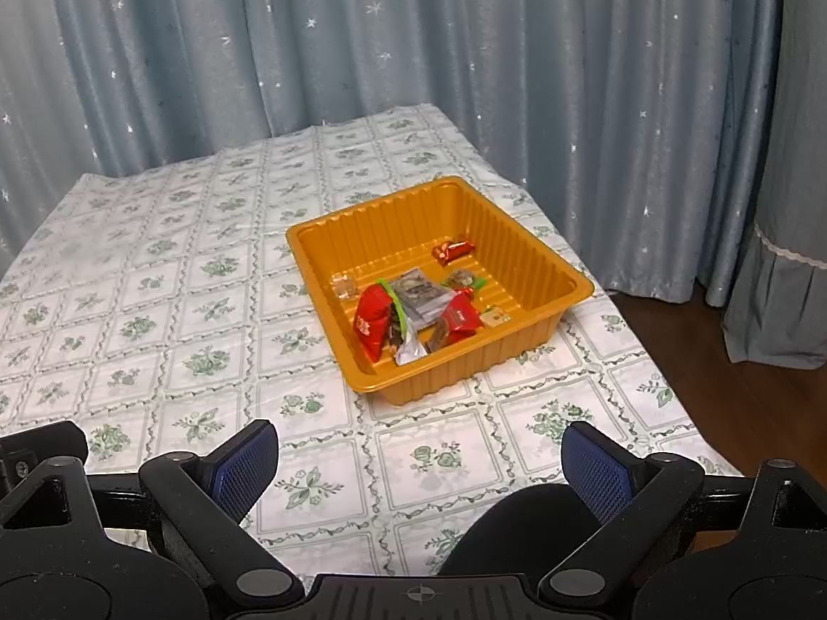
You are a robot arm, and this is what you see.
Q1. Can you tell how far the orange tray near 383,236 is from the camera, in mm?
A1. Around 618 millimeters.

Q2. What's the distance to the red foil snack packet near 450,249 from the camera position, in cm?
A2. Roughly 59.5 centimeters.

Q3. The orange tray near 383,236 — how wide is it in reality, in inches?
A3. Probably around 8.5 inches.

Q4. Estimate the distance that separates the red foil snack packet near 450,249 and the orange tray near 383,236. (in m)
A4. Roughly 0.081 meters.

